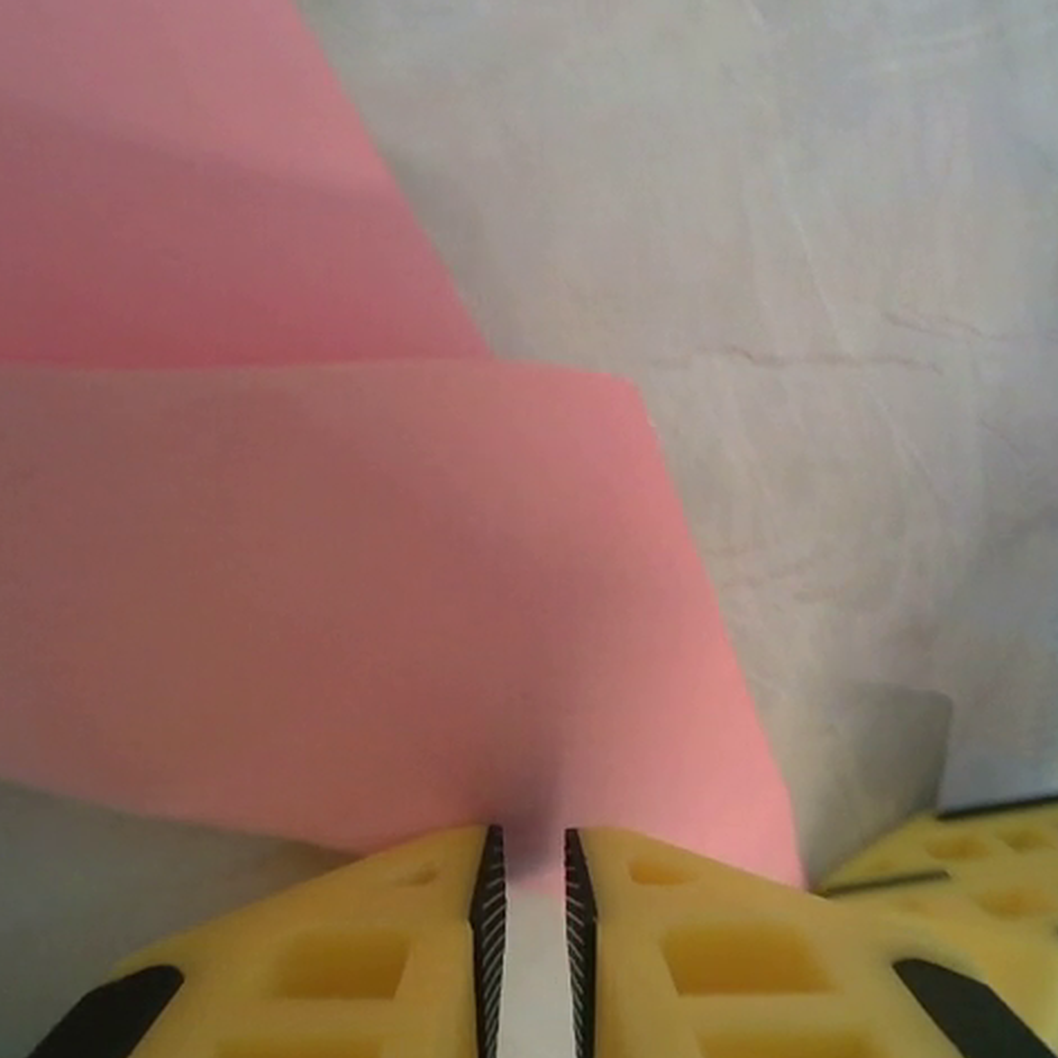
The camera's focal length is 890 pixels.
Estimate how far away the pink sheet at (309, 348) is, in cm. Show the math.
Physical size ≈ 7.0 cm
Opposite edges: (309, 39), (309, 838)
Size in the image = 838 - 39 = 799 px
Depth = focal length * physical size / size in the image = 890 * 7.0 / 799 = 7.8 cm
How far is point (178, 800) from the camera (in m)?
0.078
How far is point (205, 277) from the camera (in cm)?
7.3
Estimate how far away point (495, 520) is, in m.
0.085
